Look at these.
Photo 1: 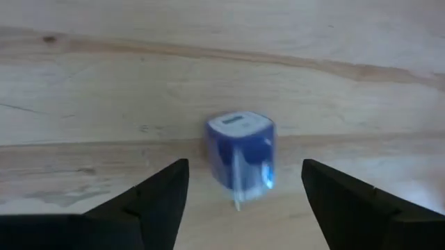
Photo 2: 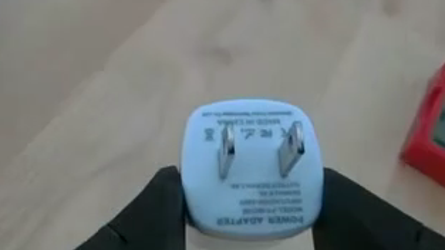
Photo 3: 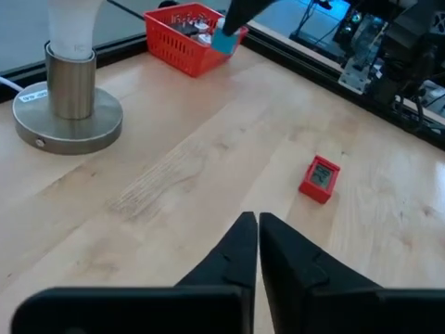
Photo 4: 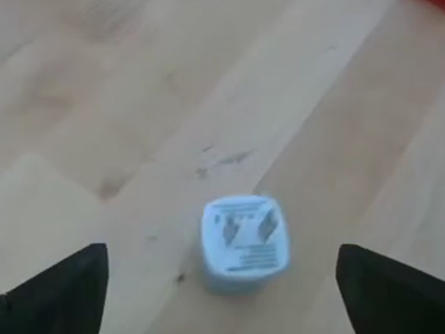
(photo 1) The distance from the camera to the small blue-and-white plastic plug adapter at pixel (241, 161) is 10.0 cm.
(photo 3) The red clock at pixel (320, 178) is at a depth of 34.7 cm.
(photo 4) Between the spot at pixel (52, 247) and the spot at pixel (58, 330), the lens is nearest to the spot at pixel (58, 330).
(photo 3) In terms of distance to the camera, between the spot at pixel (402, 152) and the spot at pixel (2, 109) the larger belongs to the spot at pixel (402, 152).
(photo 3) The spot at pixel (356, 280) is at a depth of 6.0 cm.
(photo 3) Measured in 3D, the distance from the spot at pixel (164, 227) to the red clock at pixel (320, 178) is 19.2 cm.
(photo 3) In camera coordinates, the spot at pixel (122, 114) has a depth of 31.8 cm.
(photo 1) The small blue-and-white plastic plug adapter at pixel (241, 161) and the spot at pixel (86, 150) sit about 7.6 cm from each other.
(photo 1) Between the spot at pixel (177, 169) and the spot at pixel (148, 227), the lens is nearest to the spot at pixel (148, 227).
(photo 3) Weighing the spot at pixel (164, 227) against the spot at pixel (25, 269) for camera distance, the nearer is the spot at pixel (25, 269).
